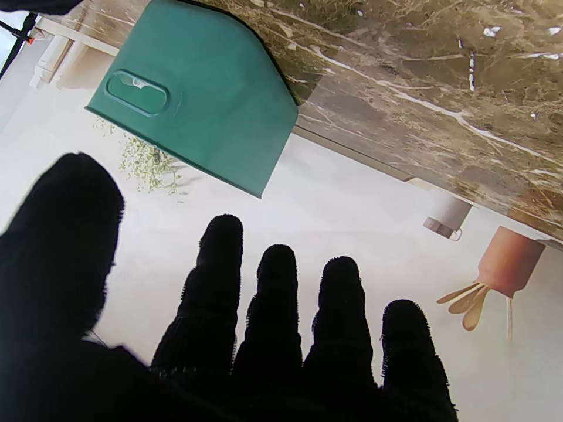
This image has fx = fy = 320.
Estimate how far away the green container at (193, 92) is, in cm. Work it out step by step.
Actual span ≈ 14.3 cm
Edge pixels: (172, 154), (242, 24)
Span in pixels = √((242 − 172)² + (154 − 24)²) = 148 px
Depth = focal length × actual span / span in pixels = 320 × 14.3 / 148 = 30.9 cm
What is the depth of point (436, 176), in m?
0.45
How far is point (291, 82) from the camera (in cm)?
39.3
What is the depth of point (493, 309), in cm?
51.3
